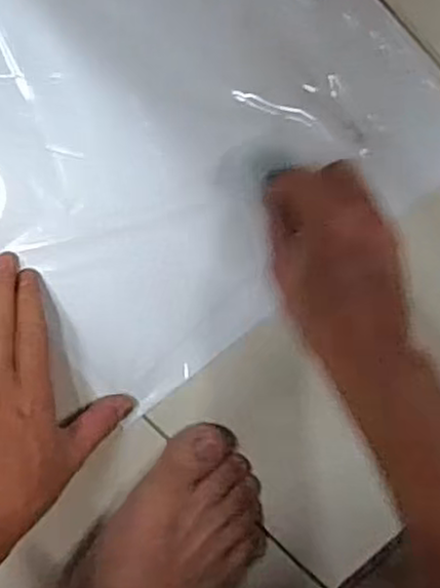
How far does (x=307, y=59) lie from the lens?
462 mm

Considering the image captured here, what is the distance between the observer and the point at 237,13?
442mm

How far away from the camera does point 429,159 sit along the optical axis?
1.591ft

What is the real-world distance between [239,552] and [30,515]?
158 millimetres

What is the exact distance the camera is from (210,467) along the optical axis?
19.55 inches

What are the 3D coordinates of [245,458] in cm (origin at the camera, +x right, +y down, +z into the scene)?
(1.5, 11.1, 52.8)

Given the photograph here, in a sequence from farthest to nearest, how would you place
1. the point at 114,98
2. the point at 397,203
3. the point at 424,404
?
the point at 397,203
the point at 114,98
the point at 424,404

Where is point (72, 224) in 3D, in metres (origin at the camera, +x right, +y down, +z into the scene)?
(-0.096, -0.045, 0.461)

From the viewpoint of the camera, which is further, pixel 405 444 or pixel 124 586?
pixel 124 586

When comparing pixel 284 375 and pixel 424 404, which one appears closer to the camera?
pixel 424 404

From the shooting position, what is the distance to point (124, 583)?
0.49 meters

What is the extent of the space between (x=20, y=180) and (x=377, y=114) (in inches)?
9.28

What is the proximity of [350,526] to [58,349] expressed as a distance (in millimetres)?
247

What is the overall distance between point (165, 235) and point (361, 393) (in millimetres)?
156

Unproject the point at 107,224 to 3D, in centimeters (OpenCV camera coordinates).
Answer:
(-7.4, -4.6, 46.5)

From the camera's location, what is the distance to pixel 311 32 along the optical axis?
0.46 meters

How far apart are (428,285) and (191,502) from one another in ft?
0.69

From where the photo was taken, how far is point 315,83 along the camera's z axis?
18.33 inches

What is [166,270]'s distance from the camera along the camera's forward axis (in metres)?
0.48

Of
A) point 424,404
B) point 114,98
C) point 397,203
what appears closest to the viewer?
point 424,404

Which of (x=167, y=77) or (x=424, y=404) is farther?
(x=167, y=77)

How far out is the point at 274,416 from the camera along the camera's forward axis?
52.6 centimetres

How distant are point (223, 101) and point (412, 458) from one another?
23.0 cm
